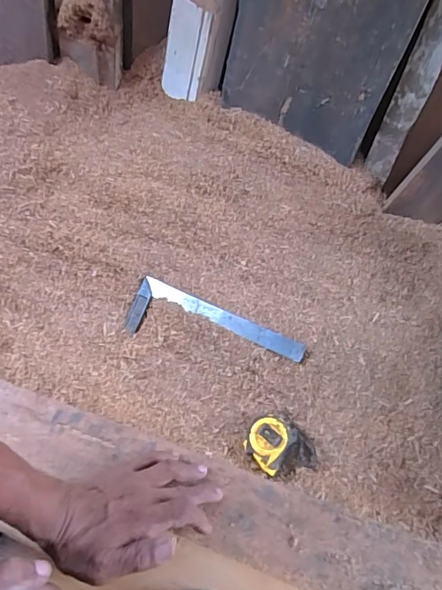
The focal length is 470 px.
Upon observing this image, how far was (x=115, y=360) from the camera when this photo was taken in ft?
2.563

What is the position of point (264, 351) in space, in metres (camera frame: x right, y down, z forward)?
(0.067, 0.088, 0.724)

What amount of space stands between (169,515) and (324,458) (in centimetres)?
30.2

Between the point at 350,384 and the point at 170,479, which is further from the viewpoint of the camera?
the point at 350,384

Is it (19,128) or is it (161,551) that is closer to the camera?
(161,551)

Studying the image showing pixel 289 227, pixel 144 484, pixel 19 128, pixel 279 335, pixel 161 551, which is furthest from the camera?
pixel 19 128

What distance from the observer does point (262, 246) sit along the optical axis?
2.702 ft

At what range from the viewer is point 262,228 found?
837 mm

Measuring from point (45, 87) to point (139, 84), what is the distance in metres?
0.196

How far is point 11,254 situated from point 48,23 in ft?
1.613

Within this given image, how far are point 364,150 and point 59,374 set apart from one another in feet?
2.115

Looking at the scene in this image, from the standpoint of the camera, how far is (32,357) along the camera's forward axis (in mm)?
792

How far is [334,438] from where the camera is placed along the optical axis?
0.672 meters

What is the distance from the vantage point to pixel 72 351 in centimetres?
80.1

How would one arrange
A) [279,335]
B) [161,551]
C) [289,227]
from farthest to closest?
[289,227] → [279,335] → [161,551]

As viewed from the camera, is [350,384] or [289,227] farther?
[289,227]

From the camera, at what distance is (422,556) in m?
0.469

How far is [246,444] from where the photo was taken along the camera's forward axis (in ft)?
2.176

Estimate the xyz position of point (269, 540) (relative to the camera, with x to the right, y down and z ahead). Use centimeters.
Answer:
(5.0, 25.3, 48.3)

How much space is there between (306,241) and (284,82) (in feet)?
0.909

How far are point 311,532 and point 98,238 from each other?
0.597m

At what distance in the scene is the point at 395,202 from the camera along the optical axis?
819 millimetres

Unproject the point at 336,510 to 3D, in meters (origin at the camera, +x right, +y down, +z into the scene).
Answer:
(0.122, 0.229, 0.496)
